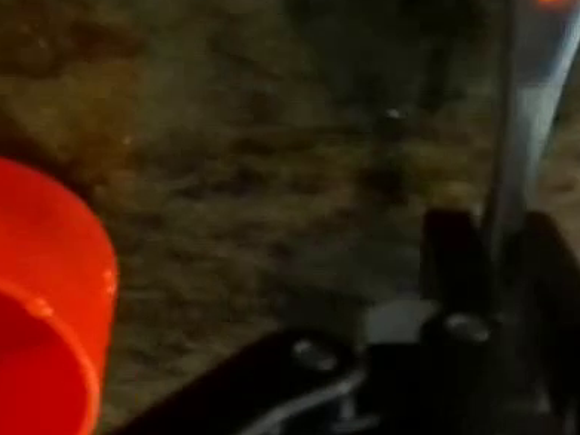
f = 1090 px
The camera sees the point at (301, 192) at a depth of 8 inches.
The camera sees the silver spoon at (548, 24) at a depth of 6 inches.
The camera sees the point at (457, 152) at a depth of 8 inches.
The camera sees the point at (309, 419) at a depth of 4 inches.
